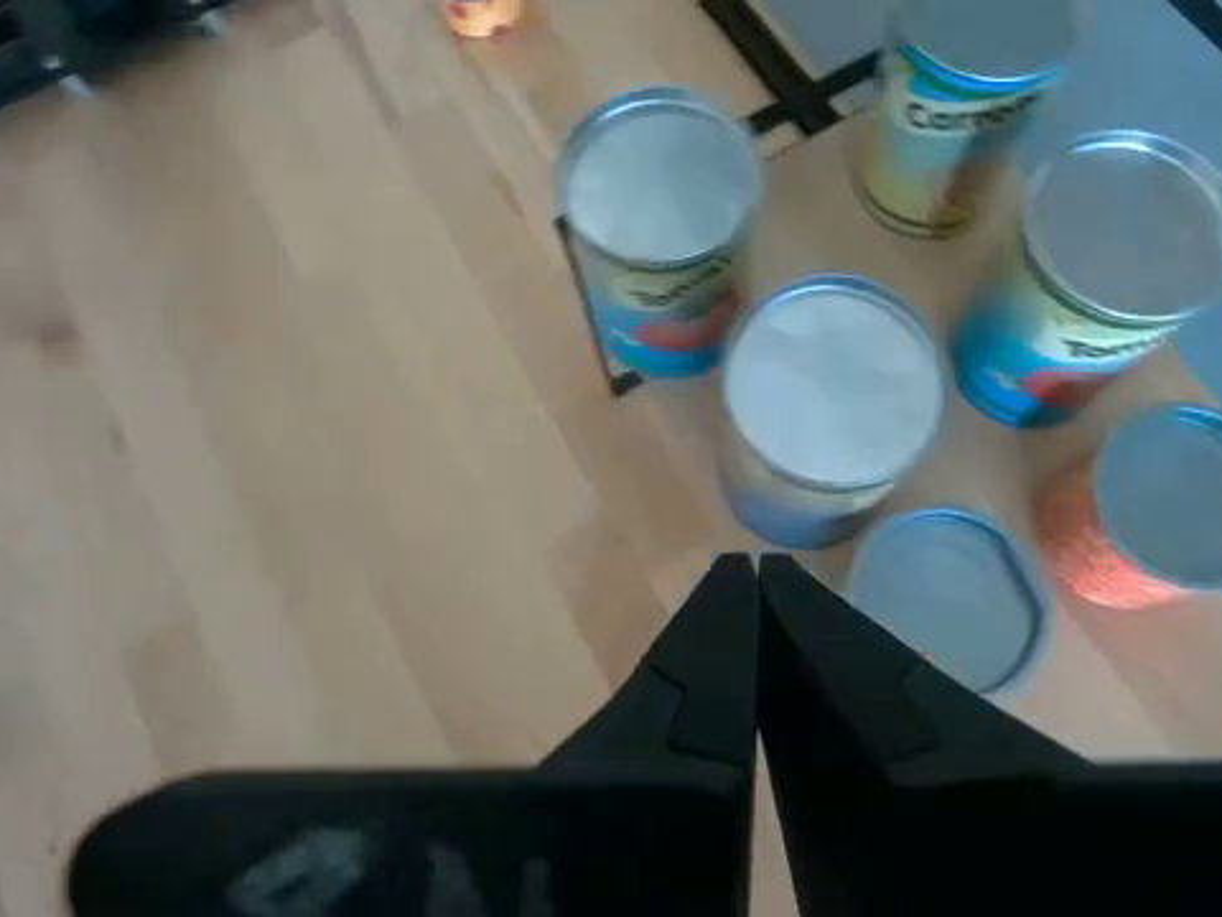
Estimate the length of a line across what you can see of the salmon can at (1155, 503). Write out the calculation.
Physical span ≈ 5.8 cm
Endpoints: (1117, 427), (1199, 591)
Span in the image = √((1199 − 1117)² + (591 − 427)²) = 183 px
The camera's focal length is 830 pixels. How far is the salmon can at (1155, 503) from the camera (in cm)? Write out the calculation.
Depth = focal length × physical span ÷ span in the image = 830 × 5.8 ÷ 183 = 26.3 cm
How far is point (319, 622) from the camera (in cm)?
47.6
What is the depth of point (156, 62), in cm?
60.7
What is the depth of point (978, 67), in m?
0.277
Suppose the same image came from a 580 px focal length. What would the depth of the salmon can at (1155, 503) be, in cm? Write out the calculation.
Depth = focal length × physical span ÷ span in the image = 580 × 5.8 ÷ 183 = 18.4 cm
